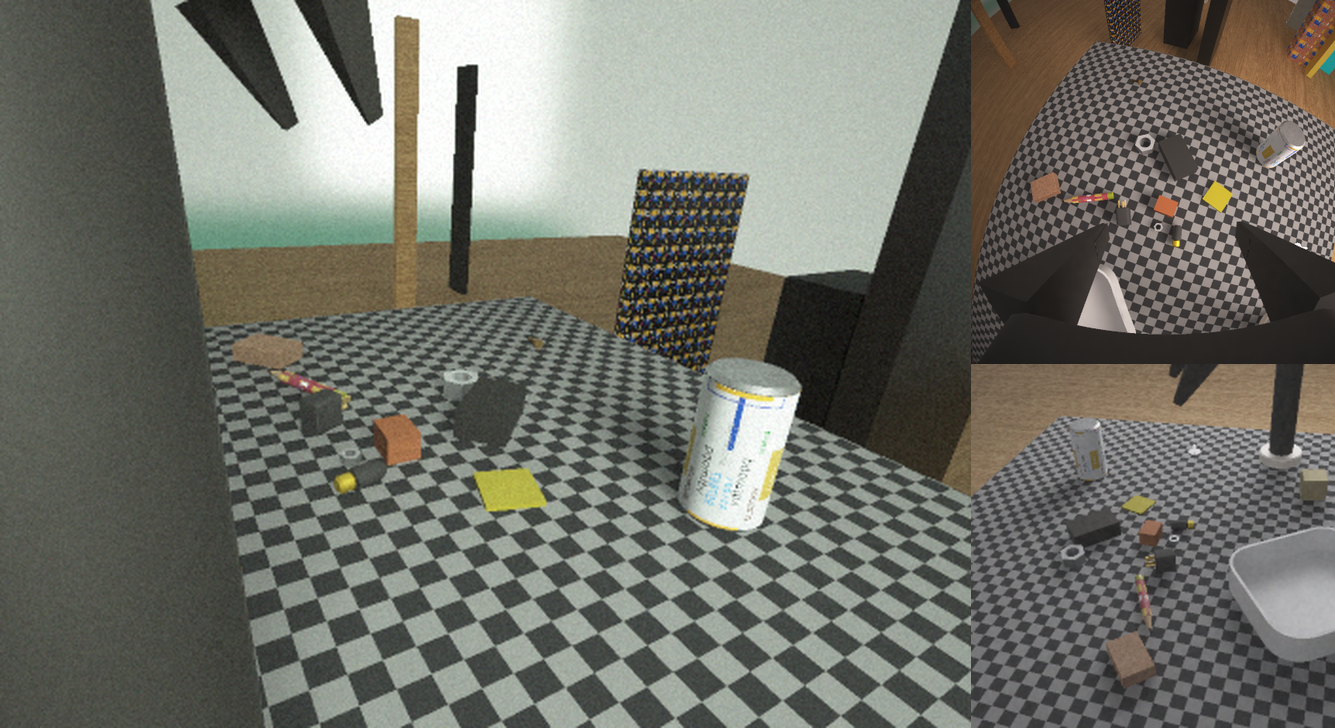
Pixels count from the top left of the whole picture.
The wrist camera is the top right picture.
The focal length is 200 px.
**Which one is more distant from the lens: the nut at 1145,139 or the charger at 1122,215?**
The nut

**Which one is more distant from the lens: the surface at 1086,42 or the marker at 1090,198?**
The surface at 1086,42

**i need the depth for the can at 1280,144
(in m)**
Around 0.333 m

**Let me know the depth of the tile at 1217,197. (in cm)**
Around 40.8 cm

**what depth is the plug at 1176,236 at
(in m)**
Around 0.375 m

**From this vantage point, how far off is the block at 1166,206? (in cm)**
Around 38.4 cm

